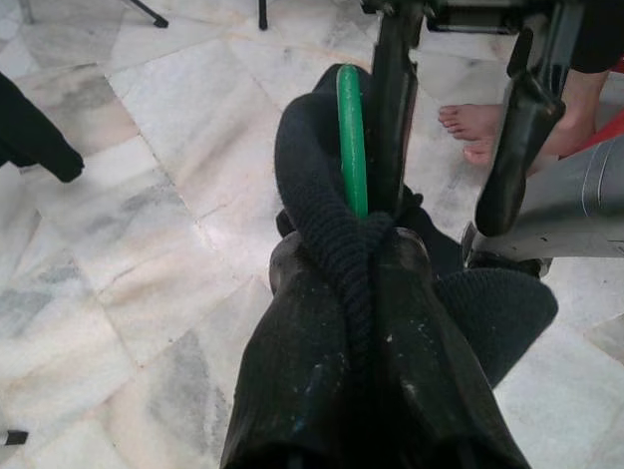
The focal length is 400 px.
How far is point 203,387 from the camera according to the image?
76.7 centimetres

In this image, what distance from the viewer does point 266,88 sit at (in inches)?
38.60

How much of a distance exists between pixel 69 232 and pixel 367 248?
99.8 cm

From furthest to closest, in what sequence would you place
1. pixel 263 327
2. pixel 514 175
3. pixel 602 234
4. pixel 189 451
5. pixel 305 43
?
pixel 305 43, pixel 189 451, pixel 602 234, pixel 514 175, pixel 263 327

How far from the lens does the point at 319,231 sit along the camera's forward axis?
0.075 m

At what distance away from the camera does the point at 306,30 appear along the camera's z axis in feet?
3.387

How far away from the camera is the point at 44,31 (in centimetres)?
109.6

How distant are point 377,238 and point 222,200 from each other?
84.6 centimetres

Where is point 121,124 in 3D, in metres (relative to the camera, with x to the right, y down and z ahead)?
(-0.469, -0.270, 0.980)

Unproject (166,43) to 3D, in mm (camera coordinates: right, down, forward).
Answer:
(-381, -502, 1047)

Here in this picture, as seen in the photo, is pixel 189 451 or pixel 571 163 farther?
pixel 189 451

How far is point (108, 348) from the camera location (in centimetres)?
80.8

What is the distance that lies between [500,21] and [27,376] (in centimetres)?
99.1

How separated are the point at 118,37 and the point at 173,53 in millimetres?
176

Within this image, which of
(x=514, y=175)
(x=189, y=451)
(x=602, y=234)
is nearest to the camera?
(x=514, y=175)

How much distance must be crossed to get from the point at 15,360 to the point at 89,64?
0.743 meters

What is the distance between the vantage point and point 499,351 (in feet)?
0.329

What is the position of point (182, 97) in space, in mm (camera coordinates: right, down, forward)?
(-320, -339, 990)

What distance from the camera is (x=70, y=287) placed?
2.816ft

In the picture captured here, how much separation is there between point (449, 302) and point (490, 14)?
118mm

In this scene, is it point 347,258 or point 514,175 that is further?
point 514,175

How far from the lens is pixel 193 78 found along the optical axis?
1.005 metres
